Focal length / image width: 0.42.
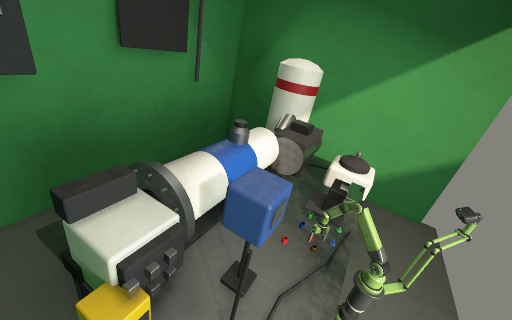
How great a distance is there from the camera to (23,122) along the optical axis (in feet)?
6.55

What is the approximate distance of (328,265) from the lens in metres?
1.52

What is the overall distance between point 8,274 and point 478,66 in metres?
5.15

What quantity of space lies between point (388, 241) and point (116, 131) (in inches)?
150.39

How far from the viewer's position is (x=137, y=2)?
7.462ft

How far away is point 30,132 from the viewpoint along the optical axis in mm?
2064

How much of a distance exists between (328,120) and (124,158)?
312.5 centimetres

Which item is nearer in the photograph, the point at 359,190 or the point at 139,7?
the point at 359,190

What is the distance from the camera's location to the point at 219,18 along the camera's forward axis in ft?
11.40

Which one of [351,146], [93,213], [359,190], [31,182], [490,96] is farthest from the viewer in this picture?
[351,146]

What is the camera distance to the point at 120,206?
1.15 metres

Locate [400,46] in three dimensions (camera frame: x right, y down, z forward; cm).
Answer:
(191.8, -150.6, 299.0)

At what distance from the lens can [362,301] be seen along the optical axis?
129.2cm

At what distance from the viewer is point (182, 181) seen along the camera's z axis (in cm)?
137.6

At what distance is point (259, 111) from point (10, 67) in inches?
129.88

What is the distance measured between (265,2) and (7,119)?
3622mm

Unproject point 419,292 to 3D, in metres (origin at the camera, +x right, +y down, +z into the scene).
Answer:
(1.772, 1.436, 2.442)

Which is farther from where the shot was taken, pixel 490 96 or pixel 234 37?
pixel 234 37

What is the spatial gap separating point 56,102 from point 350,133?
12.294 ft

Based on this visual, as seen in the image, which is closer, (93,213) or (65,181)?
(93,213)

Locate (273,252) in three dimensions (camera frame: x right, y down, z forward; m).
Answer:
(0.121, 0.638, 1.554)

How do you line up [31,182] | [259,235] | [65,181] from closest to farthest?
1. [259,235]
2. [31,182]
3. [65,181]

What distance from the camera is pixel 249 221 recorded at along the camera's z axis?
94.3 cm
